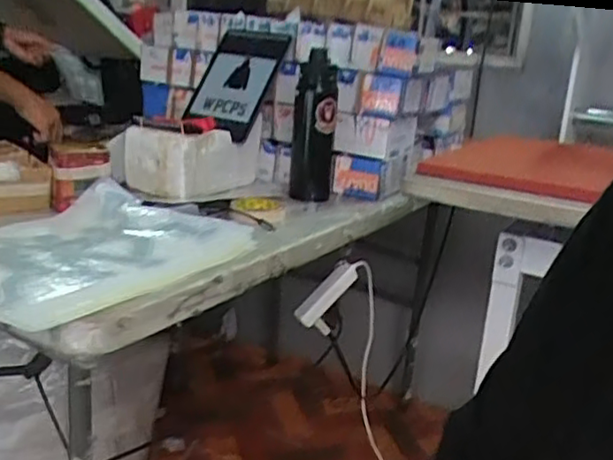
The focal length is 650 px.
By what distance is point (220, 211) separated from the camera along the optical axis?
3.416 feet

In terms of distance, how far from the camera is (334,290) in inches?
42.32

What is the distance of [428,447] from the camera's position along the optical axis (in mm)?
1708

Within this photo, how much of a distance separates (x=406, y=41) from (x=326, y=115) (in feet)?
0.699

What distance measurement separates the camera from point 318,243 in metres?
1.006

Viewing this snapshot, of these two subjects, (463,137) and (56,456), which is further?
(463,137)

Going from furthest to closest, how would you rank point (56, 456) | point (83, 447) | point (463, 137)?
point (463, 137) > point (56, 456) > point (83, 447)

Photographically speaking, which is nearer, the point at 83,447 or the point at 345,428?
the point at 83,447

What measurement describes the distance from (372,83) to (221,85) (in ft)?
0.969

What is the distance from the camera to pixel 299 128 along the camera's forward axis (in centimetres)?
118.8

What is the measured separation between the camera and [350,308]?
62.93 inches

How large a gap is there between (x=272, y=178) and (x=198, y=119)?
21.2 centimetres

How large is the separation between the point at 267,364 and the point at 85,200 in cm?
114.8

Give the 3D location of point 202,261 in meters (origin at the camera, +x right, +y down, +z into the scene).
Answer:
(-0.132, 0.040, 0.819)

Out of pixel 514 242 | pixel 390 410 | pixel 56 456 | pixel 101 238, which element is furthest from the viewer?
pixel 390 410

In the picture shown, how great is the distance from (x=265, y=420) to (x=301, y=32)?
3.401ft

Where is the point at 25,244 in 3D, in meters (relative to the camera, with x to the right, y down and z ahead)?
(-0.370, 0.019, 0.851)

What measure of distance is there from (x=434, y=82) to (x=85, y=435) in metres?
1.014

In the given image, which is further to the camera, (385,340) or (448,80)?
(385,340)

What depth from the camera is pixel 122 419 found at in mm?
1304

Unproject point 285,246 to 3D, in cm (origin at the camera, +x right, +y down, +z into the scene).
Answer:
(-3.1, 2.4, 93.2)

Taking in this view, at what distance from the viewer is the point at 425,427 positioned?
174.8 cm

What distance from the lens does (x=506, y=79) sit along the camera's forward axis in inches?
67.34
